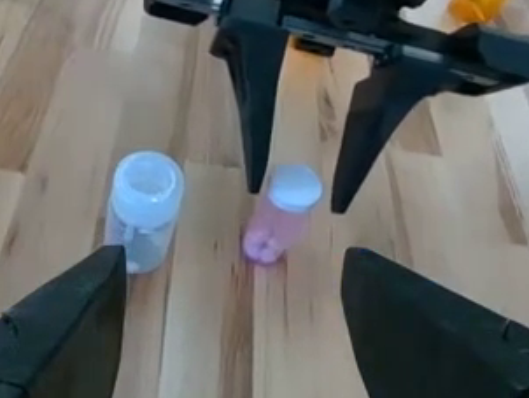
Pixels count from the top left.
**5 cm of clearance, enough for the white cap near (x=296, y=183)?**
Yes

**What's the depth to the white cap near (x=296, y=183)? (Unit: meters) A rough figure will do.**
Roughly 0.28 m.

